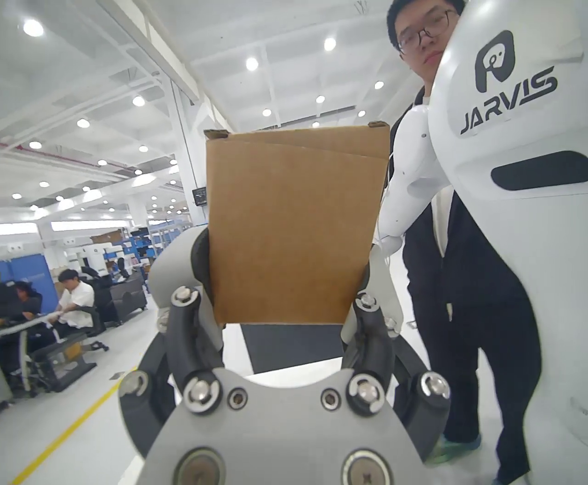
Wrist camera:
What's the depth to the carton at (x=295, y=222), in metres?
0.10 m
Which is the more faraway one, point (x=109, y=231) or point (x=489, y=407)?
point (x=109, y=231)
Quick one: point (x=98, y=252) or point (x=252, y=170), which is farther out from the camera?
point (x=98, y=252)
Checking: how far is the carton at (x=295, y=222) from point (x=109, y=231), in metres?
8.02 m
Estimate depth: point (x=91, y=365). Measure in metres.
2.32 m
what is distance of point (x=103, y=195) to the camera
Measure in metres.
5.90 m
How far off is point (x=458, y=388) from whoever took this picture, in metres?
0.77 m
